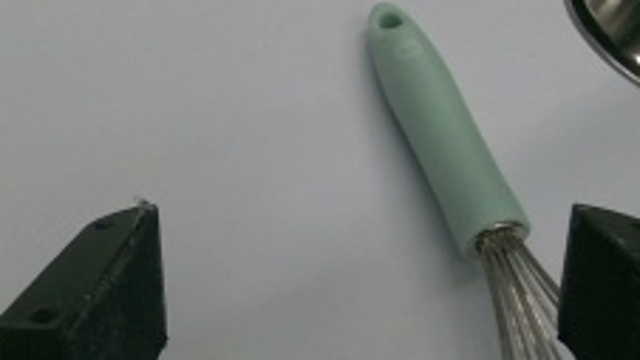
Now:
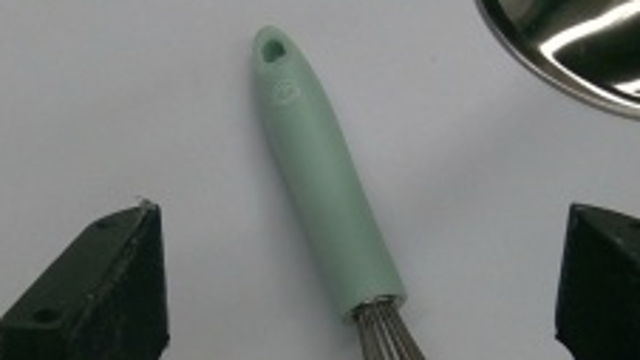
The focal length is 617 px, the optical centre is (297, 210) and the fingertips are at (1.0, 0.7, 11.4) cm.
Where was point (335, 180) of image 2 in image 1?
[453, 122]
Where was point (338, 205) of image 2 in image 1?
[456, 141]
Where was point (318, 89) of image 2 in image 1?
[434, 52]
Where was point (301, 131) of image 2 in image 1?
[421, 82]
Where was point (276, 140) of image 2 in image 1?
[392, 92]
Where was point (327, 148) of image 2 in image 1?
[447, 97]
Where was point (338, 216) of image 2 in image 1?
[456, 151]
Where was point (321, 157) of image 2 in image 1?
[441, 103]
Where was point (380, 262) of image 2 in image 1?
[501, 190]
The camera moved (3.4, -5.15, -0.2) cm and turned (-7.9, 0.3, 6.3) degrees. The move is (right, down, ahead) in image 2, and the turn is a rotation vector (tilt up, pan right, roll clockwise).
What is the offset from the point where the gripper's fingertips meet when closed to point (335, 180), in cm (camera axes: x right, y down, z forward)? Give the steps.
In image 1: (453, 122)
Lens distortion: small
Corrected for the turn = (453, 122) rotated by (7.9, -0.3, -6.3) degrees = (439, 16)
Parallax in y = 16 − 180 = -164 px
Pixels from centre = 16 − 210 = -194 px
Depth = (focal length × move down − pixels from centre × move ahead) / parallax = (617 × (-5.15) − (-194) × (-0.2)) / (-164) = (-3177.55 − 38.8) / (-164) = -3216.35 / (-164) = 19.6 cm
Right of the camera = (x − centre x) × depth / focal length = (335 − 297) × 19.6 / 617 = 1.2 cm
Down from the camera = (y − centre y) × depth / focal length = (180 − 210) × 19.6 / 617 = -1.0 cm
Offset = (right, down, depth) − fingertips = (1.2, -1.0, 19.6) − (1.0, 0.7, 11.4) = (0.2, -1.7, 8.2) cm
Between the fingers? no
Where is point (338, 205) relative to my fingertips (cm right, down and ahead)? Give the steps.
In image 1: (456, 141)
Lens distortion: small
Corrected for the turn = (456, 141) rotated by (7.9, -0.3, -6.3) degrees = (443, 36)
Parallax in y = 36 − 205 = -169 px
Pixels from centre = 36 − 210 = -174 px
Depth = (focal length × move down − pixels from centre × move ahead) / parallax = (617 × (-5.15) − (-174) × (-0.2)) / (-169) = (-3177.55 − 34.8) / (-169) = -3212.35 / (-169) = 19.0 cm
Right of the camera = (x − centre x) × depth / focal length = (338 − 297) × 19.0 / 617 = 1.3 cm
Down from the camera = (y − centre y) × depth / focal length = (205 − 210) × 19.0 / 617 = -0.2 cm
Offset = (right, down, depth) − fingertips = (1.3, -0.2, 19.0) − (1.0, 0.7, 11.4) = (0.3, -0.9, 7.6) cm
Between the fingers? no
